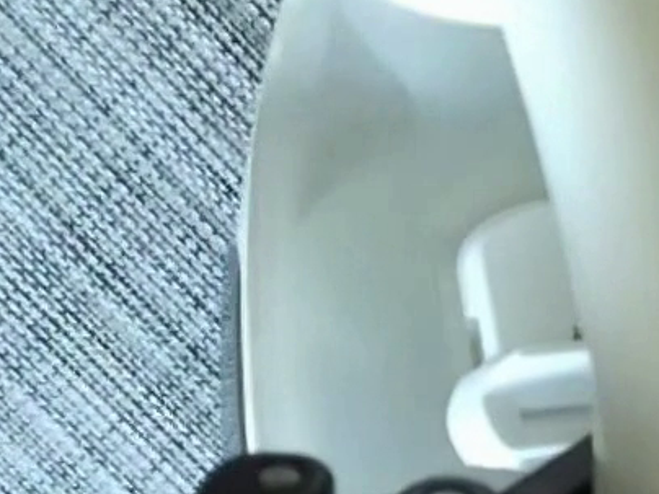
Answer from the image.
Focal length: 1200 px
<question>Estimate how far the surface at (101, 51) lies from the surface at (656, 260) in the physical scene. Use millimeters. Number only.</question>
<answer>177</answer>
<question>how far away is the surface at (656, 260) from the camera in this shot
Use millimeters. Number only.</question>
<answer>127</answer>
<question>The surface at (615, 401) and the surface at (628, 97): distance in millimeters? Number only.</question>
<answer>36</answer>
<question>Is the distance from the camera to the surface at (8, 308) greater than the distance to the surface at (619, 253)? True or false?</question>
<answer>true</answer>
